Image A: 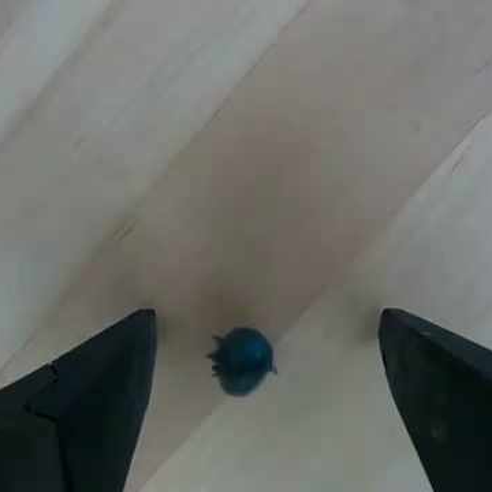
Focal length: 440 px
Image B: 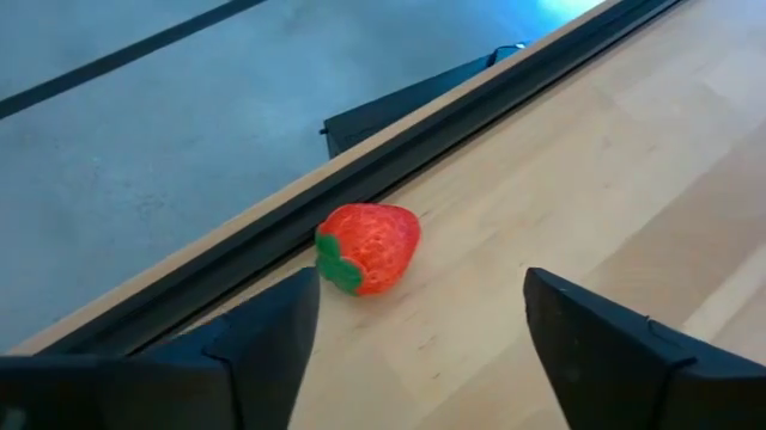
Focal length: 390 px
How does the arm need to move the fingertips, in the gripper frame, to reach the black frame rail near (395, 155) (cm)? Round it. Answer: 1 cm to the left, 2 cm up, 12 cm forward.
